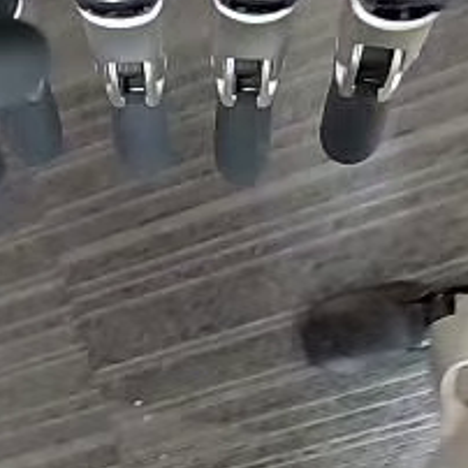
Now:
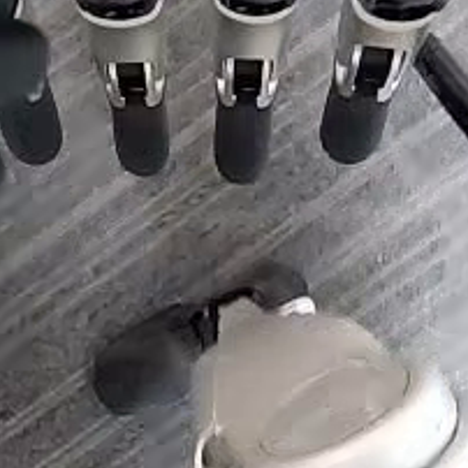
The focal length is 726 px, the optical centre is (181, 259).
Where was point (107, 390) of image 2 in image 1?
[311, 339]
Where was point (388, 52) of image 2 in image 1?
on the gripper
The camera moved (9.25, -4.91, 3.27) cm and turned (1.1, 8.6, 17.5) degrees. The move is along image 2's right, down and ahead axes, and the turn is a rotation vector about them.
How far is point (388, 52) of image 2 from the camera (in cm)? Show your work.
Match in image 1: it moves with the camera, so can't triangulate
Depth by eye ≈ 15.8 cm
